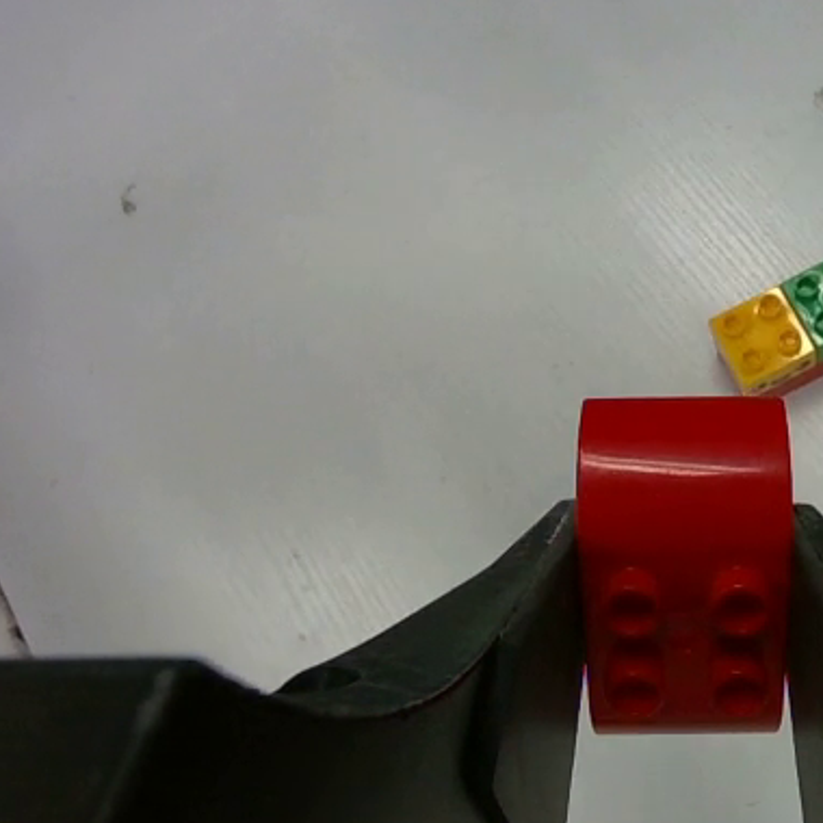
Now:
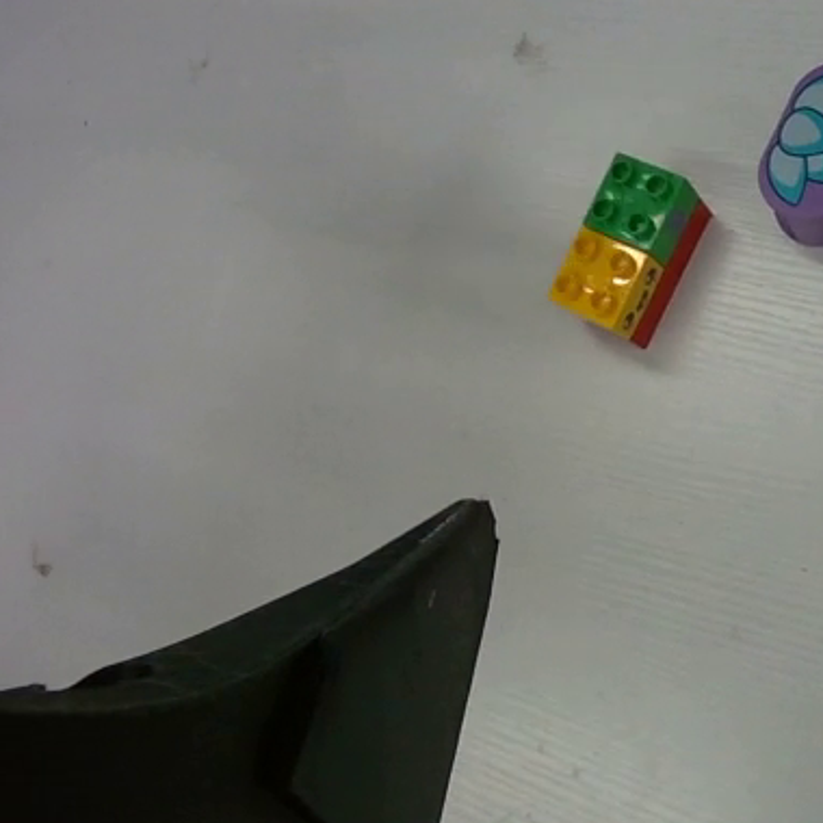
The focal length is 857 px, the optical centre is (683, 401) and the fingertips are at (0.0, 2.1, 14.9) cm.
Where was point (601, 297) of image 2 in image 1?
[753, 355]
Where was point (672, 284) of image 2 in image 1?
[809, 379]
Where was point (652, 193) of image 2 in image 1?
out of view
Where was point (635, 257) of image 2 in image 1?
[804, 344]
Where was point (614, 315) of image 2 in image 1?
[753, 376]
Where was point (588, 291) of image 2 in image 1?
[747, 341]
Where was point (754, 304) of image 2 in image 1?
out of view
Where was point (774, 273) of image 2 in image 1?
out of view
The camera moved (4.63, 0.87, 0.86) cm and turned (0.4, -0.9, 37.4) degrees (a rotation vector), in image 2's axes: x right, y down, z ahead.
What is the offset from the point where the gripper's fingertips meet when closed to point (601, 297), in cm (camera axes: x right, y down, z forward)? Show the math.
Match in image 1: (753, 355)
Lens distortion: small
Without the rotation = (753, 355) rotated by (-0.4, 0.9, -37.4) degrees = (725, 323)
Shift in x = 725 - 601 = 124 px
Pixels from centre = 725 - 683 = 42 px
Depth = (focal length * move right - pixels from centre * move ahead) / shift = (857 * 4.63 - 42 * 0.86) / 124 = (3967.91 - 36.12) / 124 = 3931.79 / 124 = 31.7 cm
Right of the camera = (x - centre x) * depth / focal length = (601 - 683) * 31.7 / 857 = -3.0 cm
Down from the camera = (y - centre y) * depth / focal length = (297 - 401) * 31.7 / 857 = -3.8 cm
Offset = (right, down, depth) - fingertips = (-3.0, -3.8, 31.7) - (0.0, 2.1, 14.9) = (-3.0, -5.9, 16.8) cm
Between the fingers? no
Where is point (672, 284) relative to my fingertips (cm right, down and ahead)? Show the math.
Match in image 1: (809, 379)
Lens distortion: small
Without the rotation = (809, 379) rotated by (-0.4, 0.9, -37.4) degrees = (784, 308)
Shift in x = 784 - 672 = 112 px
Pixels from centre = 784 - 683 = 101 px
Depth = (focal length * move right - pixels from centre * move ahead) / shift = (857 * 4.63 - 101 * 0.86) / 112 = (3967.91 - 86.86) / 112 = 3881.05 / 112 = 34.7 cm
Right of the camera = (x - centre x) * depth / focal length = (672 - 683) * 34.7 / 857 = -0.4 cm
Down from the camera = (y - centre y) * depth / focal length = (284 - 401) * 34.7 / 857 = -4.7 cm
Offset = (right, down, depth) - fingertips = (-0.4, -4.7, 34.7) - (0.0, 2.1, 14.9) = (-0.4, -6.8, 19.8) cm
Between the fingers? no
